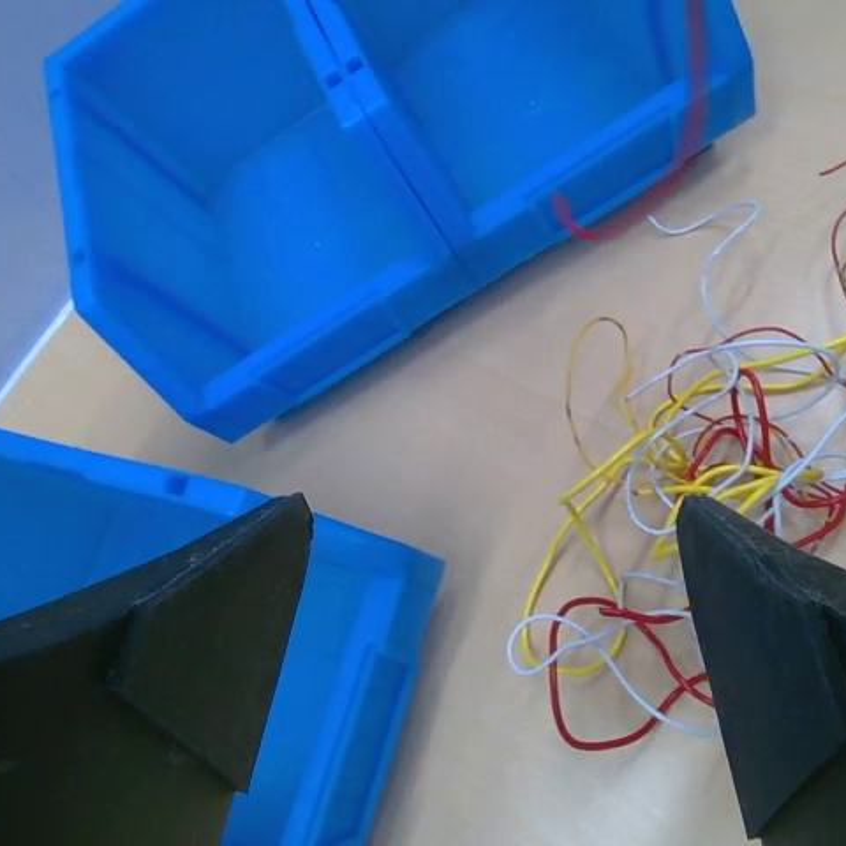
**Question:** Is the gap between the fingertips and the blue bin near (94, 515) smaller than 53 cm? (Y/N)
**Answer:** Y

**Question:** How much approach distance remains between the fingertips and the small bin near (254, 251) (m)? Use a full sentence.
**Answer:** The fingertips would come level with the small bin near (254, 251) after a forward move of 0.279 m.

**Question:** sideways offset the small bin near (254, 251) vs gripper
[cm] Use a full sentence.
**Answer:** The horizontal offset in the image from the tool tip to the small bin near (254, 251) is 16.0 cm left.

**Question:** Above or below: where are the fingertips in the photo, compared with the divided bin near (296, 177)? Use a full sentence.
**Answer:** The fingertips appear below the divided bin near (296, 177) in the photo.

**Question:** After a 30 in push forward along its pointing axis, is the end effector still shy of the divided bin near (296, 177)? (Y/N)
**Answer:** N

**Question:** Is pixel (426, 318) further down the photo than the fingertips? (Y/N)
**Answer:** N.

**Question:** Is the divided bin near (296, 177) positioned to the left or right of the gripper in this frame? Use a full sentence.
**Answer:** The divided bin near (296, 177) lies to the gripper's left.

